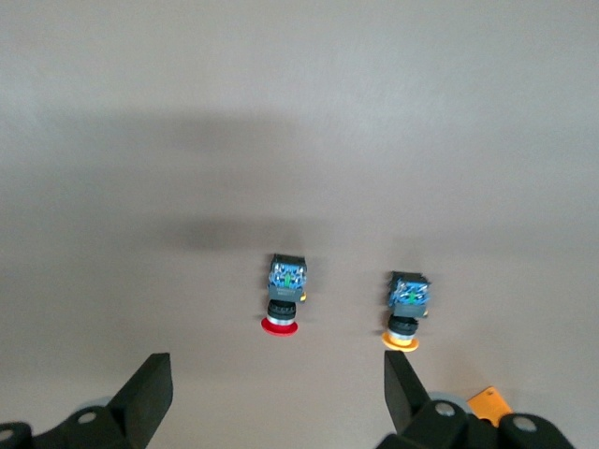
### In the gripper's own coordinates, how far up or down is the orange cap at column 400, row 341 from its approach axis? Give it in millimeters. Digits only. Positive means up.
-84

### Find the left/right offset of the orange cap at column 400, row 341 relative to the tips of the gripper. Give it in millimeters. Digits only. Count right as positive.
114

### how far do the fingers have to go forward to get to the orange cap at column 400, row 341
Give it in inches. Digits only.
7.9

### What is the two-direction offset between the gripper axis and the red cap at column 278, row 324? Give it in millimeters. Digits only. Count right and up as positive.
-11, -61

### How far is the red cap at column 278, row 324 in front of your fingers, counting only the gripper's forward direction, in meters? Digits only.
0.192

